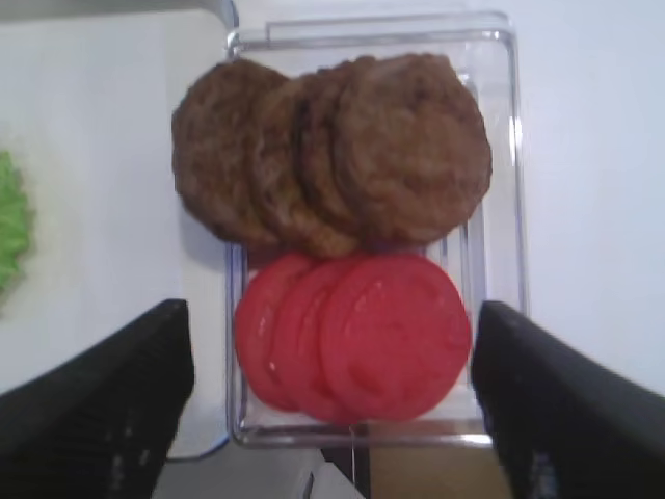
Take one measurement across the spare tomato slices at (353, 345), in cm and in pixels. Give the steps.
Physical size ≈ 7.4 cm
Opposite edges: (353, 257), (353, 422)
Size in the image = 422 - 257 = 165 px
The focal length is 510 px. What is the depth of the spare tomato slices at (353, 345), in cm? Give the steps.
Depth = focal length * physical size / size in the image = 510 * 7.4 / 165 = 22.9 cm
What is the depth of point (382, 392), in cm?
23.0
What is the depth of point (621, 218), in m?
0.268
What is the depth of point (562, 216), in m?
0.269
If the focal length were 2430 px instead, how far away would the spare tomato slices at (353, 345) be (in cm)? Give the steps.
Depth = focal length * physical size / size in the image = 2430 * 7.4 / 165 = 109.0 cm
